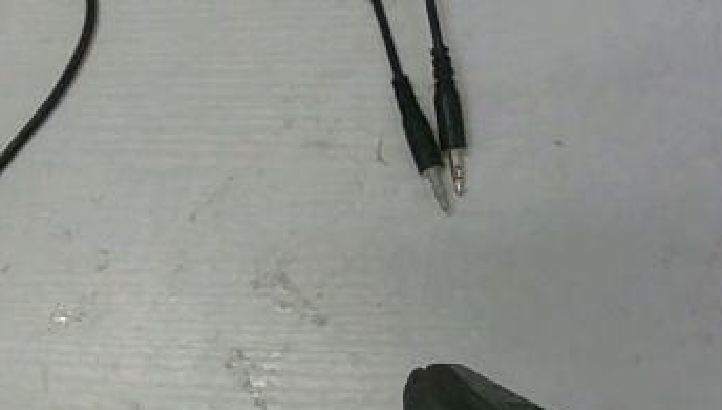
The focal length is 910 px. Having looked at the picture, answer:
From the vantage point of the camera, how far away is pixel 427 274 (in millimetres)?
298

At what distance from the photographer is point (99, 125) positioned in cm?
32.1

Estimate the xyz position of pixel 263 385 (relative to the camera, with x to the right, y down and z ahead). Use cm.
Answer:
(-3.1, 5.8, 29.1)

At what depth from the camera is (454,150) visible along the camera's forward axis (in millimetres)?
305

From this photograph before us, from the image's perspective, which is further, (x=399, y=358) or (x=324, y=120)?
(x=324, y=120)

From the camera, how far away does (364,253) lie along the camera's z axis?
302 mm

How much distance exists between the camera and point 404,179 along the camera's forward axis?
1.010 ft

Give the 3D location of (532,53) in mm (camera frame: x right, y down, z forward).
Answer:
(53, -48, 317)

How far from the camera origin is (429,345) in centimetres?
29.2

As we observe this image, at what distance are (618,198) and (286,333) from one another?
10.9cm

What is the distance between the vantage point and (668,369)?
0.286 meters

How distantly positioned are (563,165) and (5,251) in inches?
7.47

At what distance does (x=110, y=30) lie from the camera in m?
0.331

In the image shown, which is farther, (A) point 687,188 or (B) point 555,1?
(B) point 555,1

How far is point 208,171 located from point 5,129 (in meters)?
0.081

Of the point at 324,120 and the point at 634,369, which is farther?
the point at 324,120

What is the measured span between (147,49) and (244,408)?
134 millimetres

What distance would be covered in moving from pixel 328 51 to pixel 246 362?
0.110 metres

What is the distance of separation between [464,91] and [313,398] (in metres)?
0.111

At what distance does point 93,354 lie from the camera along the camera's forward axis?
29.8 centimetres

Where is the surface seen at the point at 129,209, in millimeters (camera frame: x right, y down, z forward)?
(-81, 1, 312)
